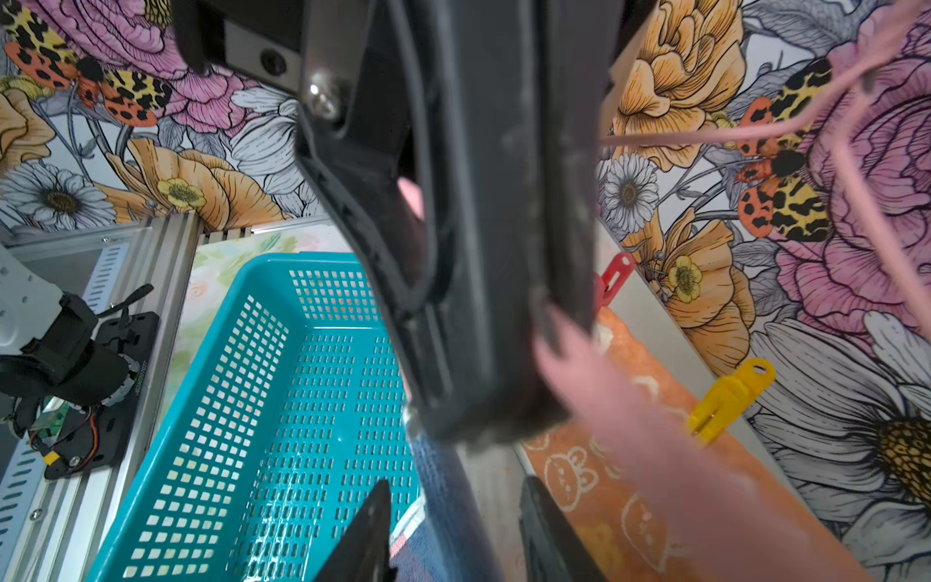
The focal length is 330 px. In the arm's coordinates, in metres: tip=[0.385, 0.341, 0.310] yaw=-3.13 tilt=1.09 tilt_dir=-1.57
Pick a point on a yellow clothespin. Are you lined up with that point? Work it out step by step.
Yellow clothespin: at (725, 398)
Spot straight below the gripper: (451, 539)
Gap right in the picture: about 0.119 m
Gap up in the picture: about 0.040 m
Picture right, in the arm's axes = (cos(yaw), sin(yaw)) = (cos(-3.13), sin(-3.13)) = (-1.000, -0.012)
Picture up, in the arm's axes = (-sin(yaw), cos(yaw)) = (0.012, -1.000)
Move = gap right * picture right + gap up * picture up = 0.119 * (-1.000, -0.012) + 0.040 * (0.012, -1.000) = (-0.119, -0.041) m
Goal = tip + move = (0.385, 0.341) + (-0.119, -0.041) = (0.266, 0.300) m
Distance to move = sqrt((-0.119)^2 + (-0.041)^2) = 0.126 m
Lined up (within 0.02 m)? 0.126 >= 0.02, so no
